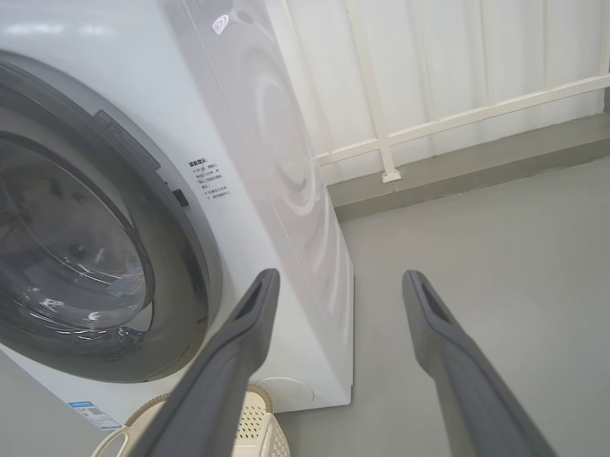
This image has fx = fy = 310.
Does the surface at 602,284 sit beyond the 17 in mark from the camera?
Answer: Yes
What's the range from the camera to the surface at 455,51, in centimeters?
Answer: 110.3 cm
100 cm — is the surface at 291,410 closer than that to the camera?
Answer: Yes
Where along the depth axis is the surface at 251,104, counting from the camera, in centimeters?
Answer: 43.9 cm
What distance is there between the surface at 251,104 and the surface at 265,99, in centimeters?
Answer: 7.2 cm
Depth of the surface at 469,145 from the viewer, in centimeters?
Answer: 129.4 cm
